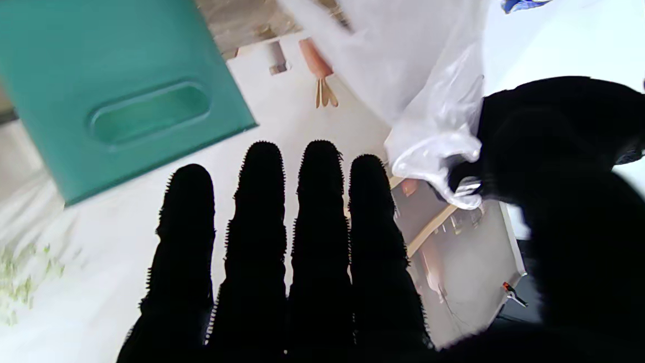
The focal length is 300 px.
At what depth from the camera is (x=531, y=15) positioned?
1.091 meters

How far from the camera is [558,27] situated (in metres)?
1.048

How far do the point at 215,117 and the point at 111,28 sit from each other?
89 millimetres

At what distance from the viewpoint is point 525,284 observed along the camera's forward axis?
1228 mm

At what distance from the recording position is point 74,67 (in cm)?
19.1

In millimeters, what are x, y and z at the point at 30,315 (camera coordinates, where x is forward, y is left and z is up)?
(465, 457, -210)

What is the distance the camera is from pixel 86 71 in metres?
0.194

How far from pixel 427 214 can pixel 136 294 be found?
77.8 cm

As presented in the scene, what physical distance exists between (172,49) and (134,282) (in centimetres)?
48.3

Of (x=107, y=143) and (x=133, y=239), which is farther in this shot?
(x=133, y=239)

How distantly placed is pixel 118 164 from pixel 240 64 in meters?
0.512

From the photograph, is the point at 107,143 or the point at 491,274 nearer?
the point at 107,143

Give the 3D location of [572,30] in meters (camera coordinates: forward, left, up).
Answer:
(1.021, -0.859, 0.519)

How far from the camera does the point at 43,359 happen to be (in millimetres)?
474

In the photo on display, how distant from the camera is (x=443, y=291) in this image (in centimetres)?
98.0

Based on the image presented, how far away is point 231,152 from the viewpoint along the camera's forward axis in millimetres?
640

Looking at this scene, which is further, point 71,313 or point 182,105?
point 71,313

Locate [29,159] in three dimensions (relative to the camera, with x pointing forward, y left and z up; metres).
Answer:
(0.456, 0.453, 0.034)

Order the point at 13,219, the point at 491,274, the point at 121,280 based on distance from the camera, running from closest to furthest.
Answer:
the point at 13,219 → the point at 121,280 → the point at 491,274

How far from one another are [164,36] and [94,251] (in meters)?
0.458

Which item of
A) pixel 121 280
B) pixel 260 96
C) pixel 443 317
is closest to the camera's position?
pixel 121 280

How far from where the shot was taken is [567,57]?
1.058m

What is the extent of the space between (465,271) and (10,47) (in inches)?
46.17
